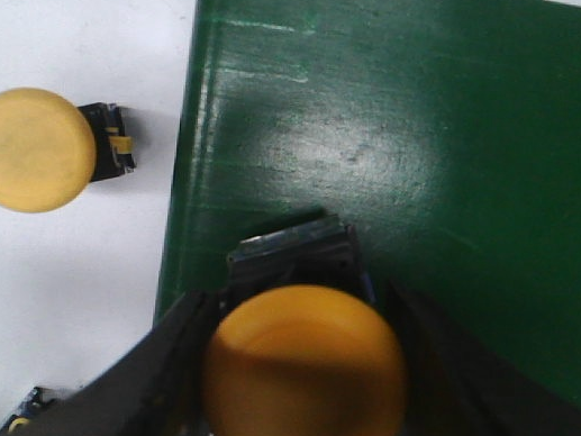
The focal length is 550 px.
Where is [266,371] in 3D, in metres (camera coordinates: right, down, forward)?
(-0.004, 0.028, 0.102)

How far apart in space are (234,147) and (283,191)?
0.022 m

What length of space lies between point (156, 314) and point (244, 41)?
0.096 meters

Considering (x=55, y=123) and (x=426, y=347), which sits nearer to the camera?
(x=426, y=347)

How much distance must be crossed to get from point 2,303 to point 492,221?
210 millimetres

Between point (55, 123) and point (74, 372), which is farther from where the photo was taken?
point (74, 372)

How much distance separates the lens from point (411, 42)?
179 millimetres

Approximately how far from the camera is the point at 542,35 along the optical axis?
0.595ft

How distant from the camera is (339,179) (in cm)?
18.4

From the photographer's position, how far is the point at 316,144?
182 millimetres

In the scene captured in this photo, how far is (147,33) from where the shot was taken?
9.37 inches

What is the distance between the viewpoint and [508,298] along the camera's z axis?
19.5cm

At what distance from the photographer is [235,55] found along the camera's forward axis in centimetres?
17.5

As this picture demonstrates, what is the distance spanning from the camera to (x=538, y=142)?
187 mm

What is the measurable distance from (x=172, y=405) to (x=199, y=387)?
0.021m

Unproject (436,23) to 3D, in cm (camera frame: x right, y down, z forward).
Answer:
(4.8, -6.4, 17.9)

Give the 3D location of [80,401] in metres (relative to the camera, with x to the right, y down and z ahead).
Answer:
(-0.029, 0.025, 0.078)

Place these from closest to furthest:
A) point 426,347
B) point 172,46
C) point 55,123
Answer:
point 426,347
point 55,123
point 172,46

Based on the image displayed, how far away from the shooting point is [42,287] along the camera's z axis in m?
0.251

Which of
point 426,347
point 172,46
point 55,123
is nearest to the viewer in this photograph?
point 426,347

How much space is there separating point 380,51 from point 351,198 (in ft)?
0.162

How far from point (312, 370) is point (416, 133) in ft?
0.350
